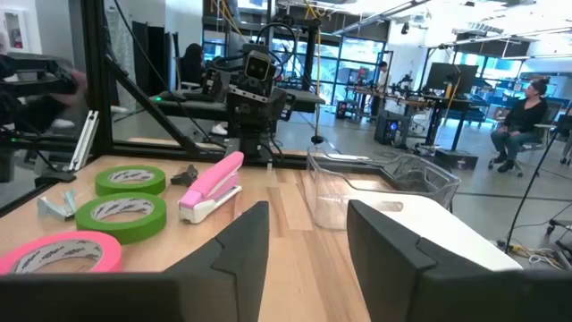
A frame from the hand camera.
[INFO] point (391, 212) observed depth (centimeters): 47.1
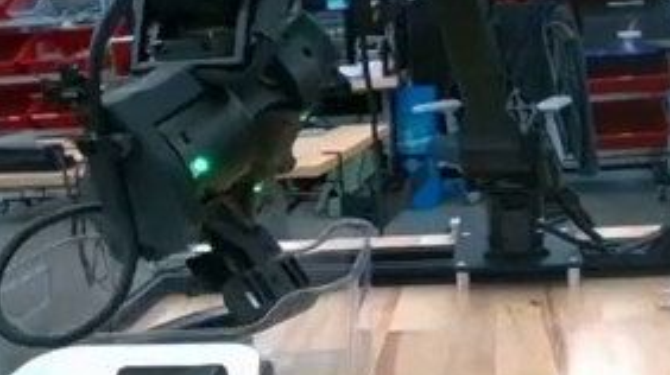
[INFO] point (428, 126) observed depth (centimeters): 365.6
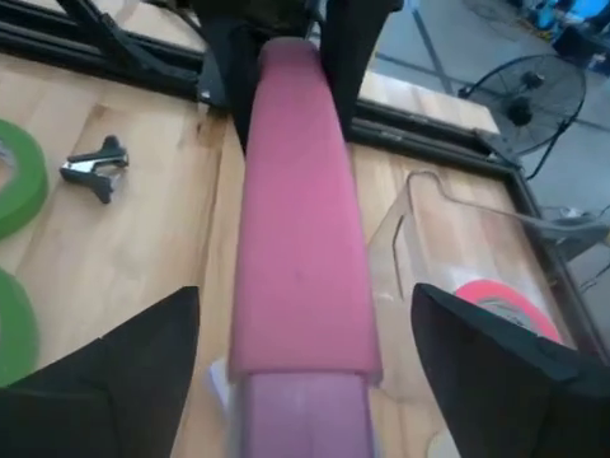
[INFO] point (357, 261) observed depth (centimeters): 10.0
